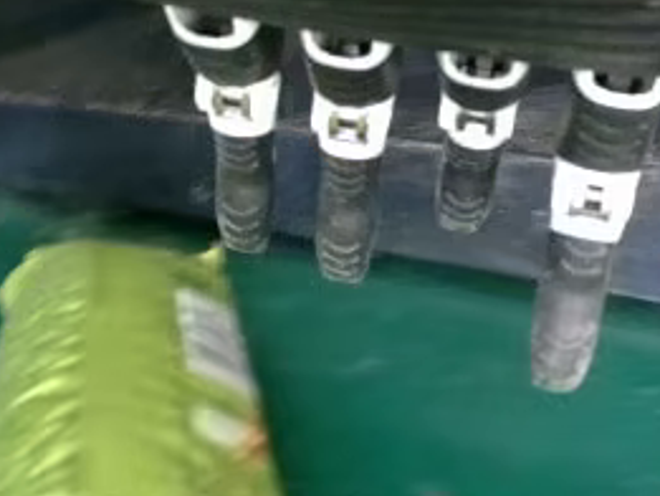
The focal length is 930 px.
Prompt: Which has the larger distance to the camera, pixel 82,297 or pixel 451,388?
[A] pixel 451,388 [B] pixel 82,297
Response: A

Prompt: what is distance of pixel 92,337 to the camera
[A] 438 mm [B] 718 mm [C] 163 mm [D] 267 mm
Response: C

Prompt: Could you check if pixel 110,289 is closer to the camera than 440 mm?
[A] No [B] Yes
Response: B

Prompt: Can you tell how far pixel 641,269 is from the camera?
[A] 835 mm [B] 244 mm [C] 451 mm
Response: B

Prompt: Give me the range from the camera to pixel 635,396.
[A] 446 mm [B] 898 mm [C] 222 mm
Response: C

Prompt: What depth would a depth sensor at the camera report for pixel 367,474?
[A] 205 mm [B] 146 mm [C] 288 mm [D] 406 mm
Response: A

